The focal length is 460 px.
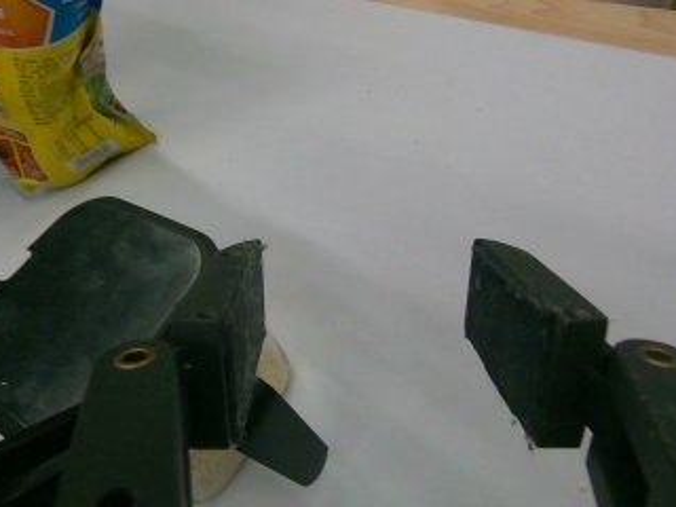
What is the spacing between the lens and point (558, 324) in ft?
0.23

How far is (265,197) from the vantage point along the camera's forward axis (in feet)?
0.89

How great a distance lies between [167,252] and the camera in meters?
0.15

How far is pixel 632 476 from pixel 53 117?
30.7 cm

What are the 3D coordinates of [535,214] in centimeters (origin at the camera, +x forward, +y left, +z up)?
(22.5, -9.6, 1.9)

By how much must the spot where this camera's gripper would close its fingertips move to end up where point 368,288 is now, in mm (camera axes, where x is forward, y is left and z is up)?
(107, -7, -10)

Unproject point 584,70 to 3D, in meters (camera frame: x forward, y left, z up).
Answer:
(0.280, -0.150, 0.111)

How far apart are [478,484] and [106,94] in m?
0.31

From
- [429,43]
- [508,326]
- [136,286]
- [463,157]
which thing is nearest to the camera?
[508,326]

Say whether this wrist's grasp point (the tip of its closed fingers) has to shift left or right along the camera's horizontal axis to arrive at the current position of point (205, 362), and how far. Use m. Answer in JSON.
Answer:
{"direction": "left", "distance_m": 0.028}

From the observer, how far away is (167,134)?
1.085 ft

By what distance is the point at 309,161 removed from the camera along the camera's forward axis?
0.923ft

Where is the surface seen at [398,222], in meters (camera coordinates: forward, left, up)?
(0.239, -0.031, 0.016)

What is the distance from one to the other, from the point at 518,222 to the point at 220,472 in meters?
0.17

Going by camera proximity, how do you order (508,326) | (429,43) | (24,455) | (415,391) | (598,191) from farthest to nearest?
(429,43) → (598,191) → (415,391) → (508,326) → (24,455)

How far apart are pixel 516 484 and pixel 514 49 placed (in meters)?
0.27

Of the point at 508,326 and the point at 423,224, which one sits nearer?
the point at 508,326

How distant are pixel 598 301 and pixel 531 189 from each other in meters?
0.07

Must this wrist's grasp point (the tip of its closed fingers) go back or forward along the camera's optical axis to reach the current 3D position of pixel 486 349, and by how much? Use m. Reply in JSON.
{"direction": "back", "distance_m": 0.021}

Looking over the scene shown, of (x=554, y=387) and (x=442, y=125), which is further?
(x=442, y=125)

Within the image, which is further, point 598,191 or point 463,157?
point 463,157

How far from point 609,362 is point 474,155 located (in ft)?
0.67

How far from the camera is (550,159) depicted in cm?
24.3

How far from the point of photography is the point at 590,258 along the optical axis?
0.20 metres

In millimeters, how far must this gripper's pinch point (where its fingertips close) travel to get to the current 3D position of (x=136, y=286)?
75

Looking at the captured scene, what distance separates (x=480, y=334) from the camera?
0.09 metres

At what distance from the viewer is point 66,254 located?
0.15 metres
